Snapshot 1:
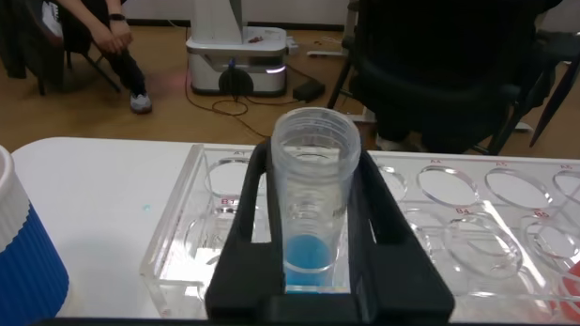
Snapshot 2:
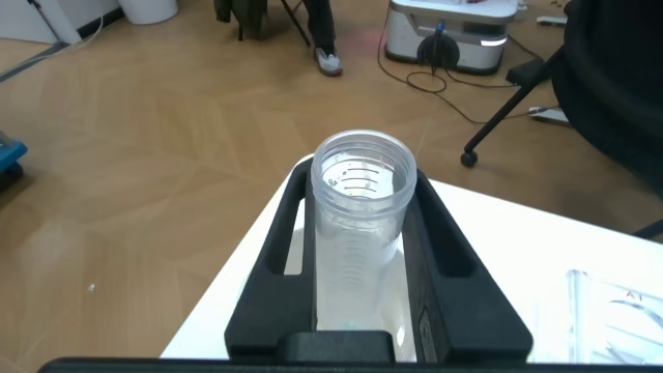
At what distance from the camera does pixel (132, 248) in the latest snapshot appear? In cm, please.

109.5 cm.

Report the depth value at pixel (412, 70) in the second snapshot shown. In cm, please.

168.7 cm.

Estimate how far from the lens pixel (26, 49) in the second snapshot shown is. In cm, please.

205.9 cm.

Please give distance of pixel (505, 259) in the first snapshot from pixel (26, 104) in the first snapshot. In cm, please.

219.0 cm.

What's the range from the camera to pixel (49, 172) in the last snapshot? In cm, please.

134.2 cm.

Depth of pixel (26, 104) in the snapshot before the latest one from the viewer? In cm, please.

163.3 cm.

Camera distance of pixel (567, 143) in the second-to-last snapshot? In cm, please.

157.3 cm.

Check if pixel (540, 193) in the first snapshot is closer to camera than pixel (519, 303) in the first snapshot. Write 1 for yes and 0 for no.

0

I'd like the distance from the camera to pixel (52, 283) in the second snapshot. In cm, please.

102.6 cm.

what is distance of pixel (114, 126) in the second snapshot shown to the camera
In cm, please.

152.2 cm.

